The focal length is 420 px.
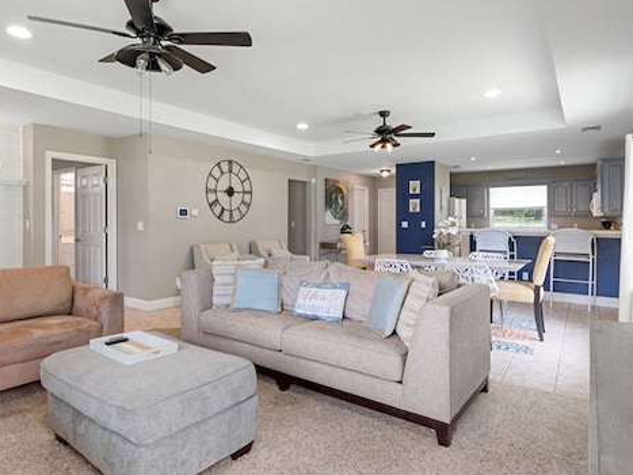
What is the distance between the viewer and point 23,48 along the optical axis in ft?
11.0

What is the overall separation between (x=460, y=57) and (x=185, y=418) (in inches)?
136

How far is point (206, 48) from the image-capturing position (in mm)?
3438

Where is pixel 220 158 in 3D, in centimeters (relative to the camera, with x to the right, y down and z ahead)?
(-150, -122, 651)

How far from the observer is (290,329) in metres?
2.85

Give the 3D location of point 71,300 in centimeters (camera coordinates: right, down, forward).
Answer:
(-202, 52, 336)

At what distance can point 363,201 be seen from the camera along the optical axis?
35.2ft

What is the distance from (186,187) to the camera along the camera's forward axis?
601cm

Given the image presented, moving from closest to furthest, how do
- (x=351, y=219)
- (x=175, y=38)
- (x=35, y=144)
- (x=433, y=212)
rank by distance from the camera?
(x=175, y=38)
(x=35, y=144)
(x=433, y=212)
(x=351, y=219)

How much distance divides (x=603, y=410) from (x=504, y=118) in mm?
5209

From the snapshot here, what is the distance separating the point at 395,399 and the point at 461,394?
380mm

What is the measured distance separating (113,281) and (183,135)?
231cm

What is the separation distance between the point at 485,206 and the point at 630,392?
9.44 meters

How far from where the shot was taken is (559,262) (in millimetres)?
6470

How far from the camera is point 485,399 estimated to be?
113 inches

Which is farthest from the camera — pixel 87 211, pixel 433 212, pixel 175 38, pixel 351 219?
pixel 351 219

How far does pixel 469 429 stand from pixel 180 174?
4881mm

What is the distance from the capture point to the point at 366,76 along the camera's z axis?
4111 millimetres

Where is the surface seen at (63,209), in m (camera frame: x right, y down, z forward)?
(-4.67, -0.50, 7.57)

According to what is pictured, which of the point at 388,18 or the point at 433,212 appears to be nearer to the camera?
the point at 388,18

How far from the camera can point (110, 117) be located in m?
4.63

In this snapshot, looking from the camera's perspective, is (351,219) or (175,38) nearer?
(175,38)
